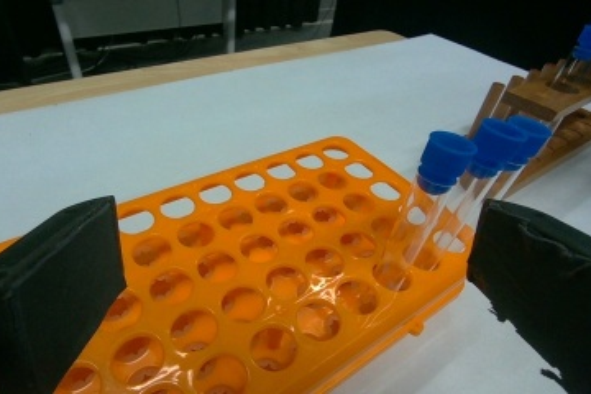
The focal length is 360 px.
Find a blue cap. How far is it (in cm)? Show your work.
Location: (450, 150)
Opposite edges: (428, 192), (457, 135)
Apparent size = √((457 − 428)² + (192 − 135)²) = 64 px
Physical size ≈ 2.3 cm
Depth = focal length × physical size / apparent size = 360 × 2.3 / 64 = 12.9 cm
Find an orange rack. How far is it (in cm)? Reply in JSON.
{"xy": [255, 311], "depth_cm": 15.1}
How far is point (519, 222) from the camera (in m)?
0.071
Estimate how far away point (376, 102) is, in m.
0.406
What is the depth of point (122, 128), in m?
0.327
